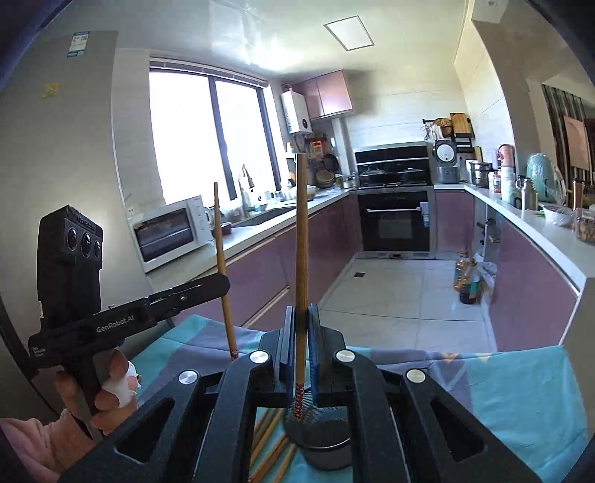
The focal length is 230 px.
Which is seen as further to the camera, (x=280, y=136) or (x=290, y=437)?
(x=280, y=136)

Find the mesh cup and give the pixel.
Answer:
(324,431)

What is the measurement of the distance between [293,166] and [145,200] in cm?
173.6

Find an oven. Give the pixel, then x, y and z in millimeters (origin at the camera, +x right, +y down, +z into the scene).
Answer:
(394, 219), at (1029, -409, 2273)

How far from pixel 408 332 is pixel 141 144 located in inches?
80.55

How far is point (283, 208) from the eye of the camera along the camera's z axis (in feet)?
6.217

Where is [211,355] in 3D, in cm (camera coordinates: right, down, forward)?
(-18.6, 20.8, 43.3)

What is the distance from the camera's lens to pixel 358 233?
8.280 feet

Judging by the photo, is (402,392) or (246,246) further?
(246,246)

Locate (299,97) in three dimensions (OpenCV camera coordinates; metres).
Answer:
(0.009, -1.959, 2.287)

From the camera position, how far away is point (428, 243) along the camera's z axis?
7.139 feet

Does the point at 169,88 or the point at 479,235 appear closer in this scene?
the point at 169,88

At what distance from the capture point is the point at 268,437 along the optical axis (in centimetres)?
25.2

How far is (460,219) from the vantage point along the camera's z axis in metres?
1.882

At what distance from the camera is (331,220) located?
2.033m

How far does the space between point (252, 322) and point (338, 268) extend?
1.272 meters

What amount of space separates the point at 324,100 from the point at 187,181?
1978mm

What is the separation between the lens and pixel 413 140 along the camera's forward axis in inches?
89.48

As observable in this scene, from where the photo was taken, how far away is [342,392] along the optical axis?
0.216ft
